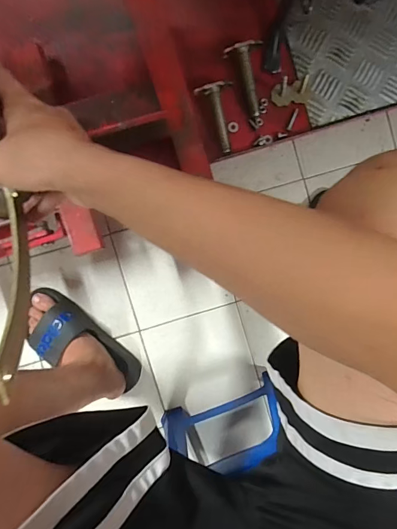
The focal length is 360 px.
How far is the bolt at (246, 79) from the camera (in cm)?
51.3
